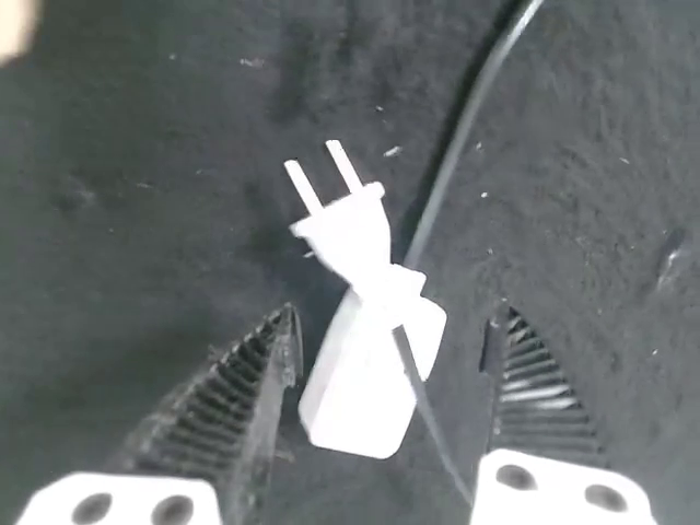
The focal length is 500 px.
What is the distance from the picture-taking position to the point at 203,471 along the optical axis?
0.081 metres

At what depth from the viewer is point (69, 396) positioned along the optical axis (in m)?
0.142

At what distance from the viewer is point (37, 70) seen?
12.0 cm

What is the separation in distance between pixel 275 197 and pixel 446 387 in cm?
9.3

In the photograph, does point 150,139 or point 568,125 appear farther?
point 568,125

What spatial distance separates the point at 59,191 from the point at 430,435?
0.144m

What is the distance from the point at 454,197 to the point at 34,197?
0.390 feet

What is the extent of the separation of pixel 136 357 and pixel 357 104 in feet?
0.319

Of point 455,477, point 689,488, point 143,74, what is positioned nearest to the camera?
point 143,74

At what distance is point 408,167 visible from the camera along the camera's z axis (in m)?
0.153

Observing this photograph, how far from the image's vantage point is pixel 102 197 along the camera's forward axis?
132 millimetres

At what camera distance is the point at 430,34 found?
14.4 cm

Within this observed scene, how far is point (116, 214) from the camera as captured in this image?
0.134m

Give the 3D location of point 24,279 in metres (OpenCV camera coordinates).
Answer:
(-0.084, 0.006, 0.131)

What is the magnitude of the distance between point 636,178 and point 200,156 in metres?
0.148

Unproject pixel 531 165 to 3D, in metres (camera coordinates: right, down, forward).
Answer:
(0.061, -0.029, 0.164)

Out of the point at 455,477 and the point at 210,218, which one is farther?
the point at 455,477

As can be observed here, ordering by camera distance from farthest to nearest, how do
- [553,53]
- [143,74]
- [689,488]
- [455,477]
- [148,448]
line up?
[689,488]
[455,477]
[553,53]
[143,74]
[148,448]

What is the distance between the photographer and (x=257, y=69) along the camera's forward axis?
13.4 cm

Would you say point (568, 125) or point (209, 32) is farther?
point (568, 125)

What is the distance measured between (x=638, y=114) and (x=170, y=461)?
0.176 m

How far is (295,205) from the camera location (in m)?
0.146

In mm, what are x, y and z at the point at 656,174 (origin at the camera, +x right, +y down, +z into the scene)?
(112, -29, 178)
